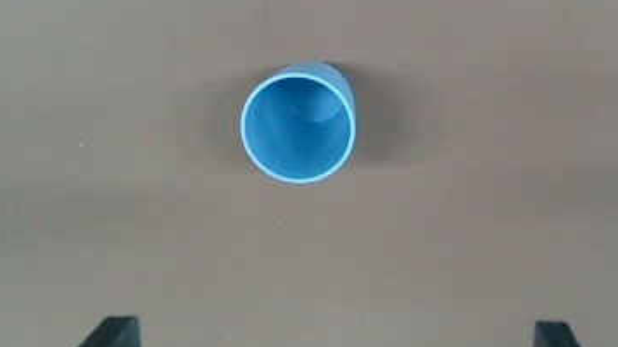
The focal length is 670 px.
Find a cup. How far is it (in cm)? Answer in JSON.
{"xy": [301, 113], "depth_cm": 55.8}
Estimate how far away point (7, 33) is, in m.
0.549
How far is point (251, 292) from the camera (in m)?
0.601
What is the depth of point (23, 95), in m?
0.561
